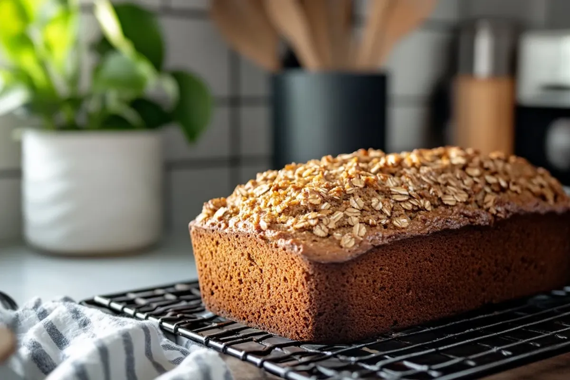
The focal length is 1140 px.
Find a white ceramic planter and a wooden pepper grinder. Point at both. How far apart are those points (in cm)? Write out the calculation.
White ceramic planter: pixel (91, 191), depth ≈ 111.5 cm
Wooden pepper grinder: pixel (485, 86), depth ≈ 137.9 cm
Offset in the image plane ≈ 45.1 cm
Depth offset = 137.9 - 111.5 = 26.4 cm
Straight-line distance = sqrt(offset in the image plane^2 + depth offset^2) = sqrt(45.1^2 + 26.4^2) = 52.3 cm
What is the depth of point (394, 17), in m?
1.23
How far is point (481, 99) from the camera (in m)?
1.38
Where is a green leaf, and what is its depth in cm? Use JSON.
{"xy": [192, 105], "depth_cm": 114.7}
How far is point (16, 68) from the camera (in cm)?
109.9
